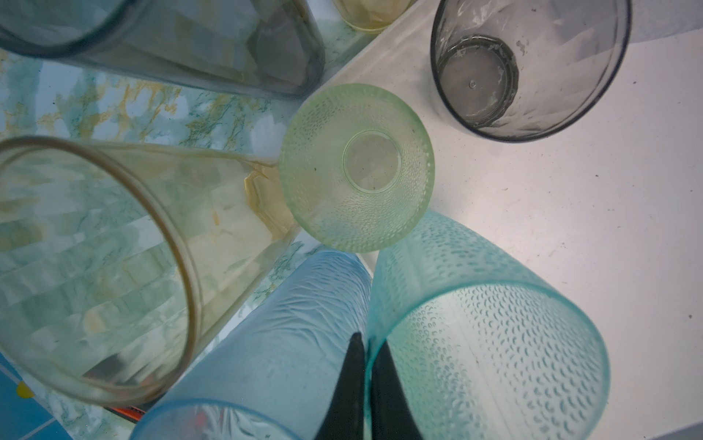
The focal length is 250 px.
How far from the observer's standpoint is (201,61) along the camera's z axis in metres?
0.083

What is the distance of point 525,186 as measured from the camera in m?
0.181

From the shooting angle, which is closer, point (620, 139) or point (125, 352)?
point (125, 352)

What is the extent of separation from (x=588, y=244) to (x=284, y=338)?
0.216m

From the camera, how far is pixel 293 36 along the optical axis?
0.123m

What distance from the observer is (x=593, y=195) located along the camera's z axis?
17.6 cm

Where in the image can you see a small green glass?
[357,168]

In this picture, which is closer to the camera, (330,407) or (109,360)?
(330,407)

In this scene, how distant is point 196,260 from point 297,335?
5.5 cm

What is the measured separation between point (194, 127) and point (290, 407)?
21.4 centimetres

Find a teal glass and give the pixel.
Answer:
(487, 323)

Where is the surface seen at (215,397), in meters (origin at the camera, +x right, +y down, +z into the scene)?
(-0.048, 0.057, 0.077)

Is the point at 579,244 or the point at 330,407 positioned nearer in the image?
the point at 330,407

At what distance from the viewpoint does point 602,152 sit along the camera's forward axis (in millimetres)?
170

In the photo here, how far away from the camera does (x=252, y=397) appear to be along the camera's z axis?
0.078m

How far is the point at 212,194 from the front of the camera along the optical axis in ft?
0.290

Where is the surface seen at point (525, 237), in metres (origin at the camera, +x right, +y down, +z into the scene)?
(0.121, 0.024, 0.188)

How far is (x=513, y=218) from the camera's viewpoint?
0.186 m

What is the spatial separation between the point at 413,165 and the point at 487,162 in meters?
0.097
